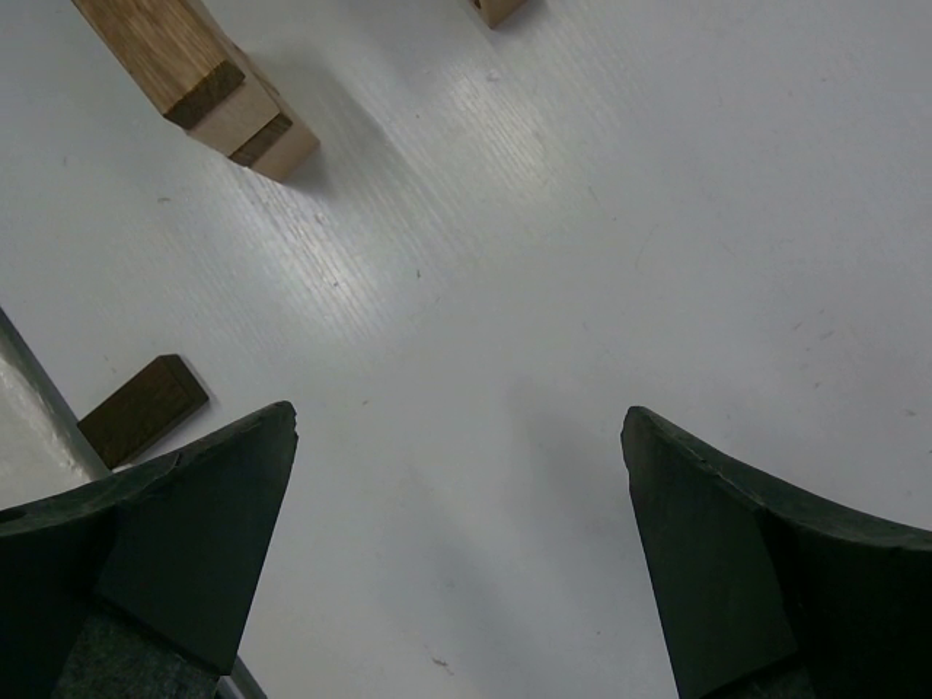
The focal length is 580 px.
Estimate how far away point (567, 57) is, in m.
0.26
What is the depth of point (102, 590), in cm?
7.5
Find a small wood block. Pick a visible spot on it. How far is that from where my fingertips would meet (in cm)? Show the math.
Where the fingertips would meet: pixel (457, 417), depth ≈ 14.9 cm
Small wood block: pixel (163, 393), depth ≈ 28.0 cm
Ahead = object depth − fingertip depth = 28.0 − 14.9 = 13.1 cm
Right of the fingertips ≈ -14.9 cm
Down from the fingertips ≈ 0.5 cm
Straight-line distance = √(ahead² + right² + down²) = √(13.1² + (-14.9)² + 0.5²) = 19.8 cm
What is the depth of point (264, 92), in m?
0.23
